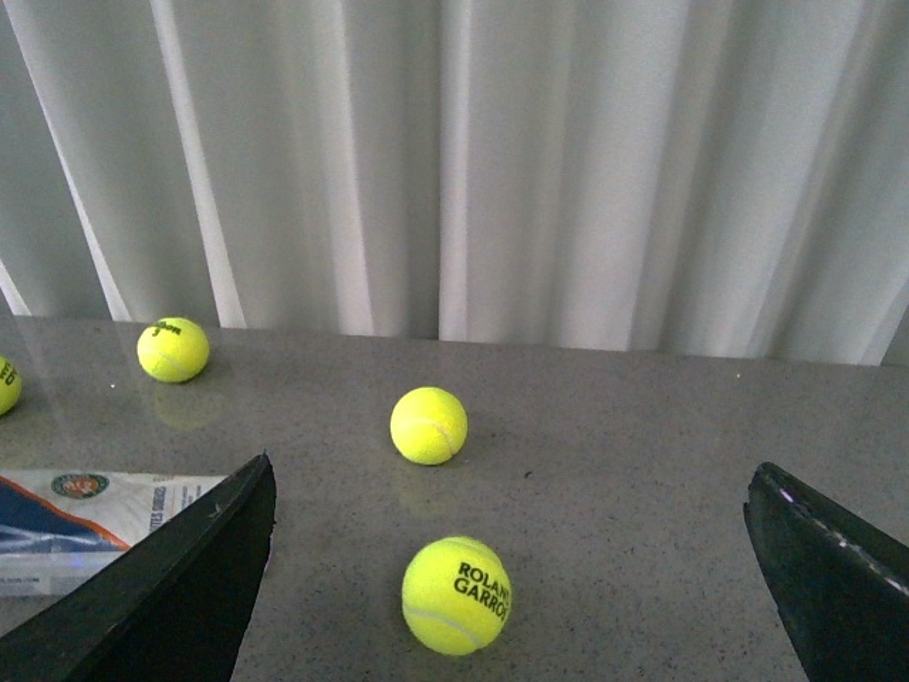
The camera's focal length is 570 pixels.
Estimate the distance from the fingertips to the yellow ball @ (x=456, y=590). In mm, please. approximately 257 millimetres
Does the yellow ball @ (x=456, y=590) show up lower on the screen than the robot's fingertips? yes
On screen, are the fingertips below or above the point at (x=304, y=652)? above
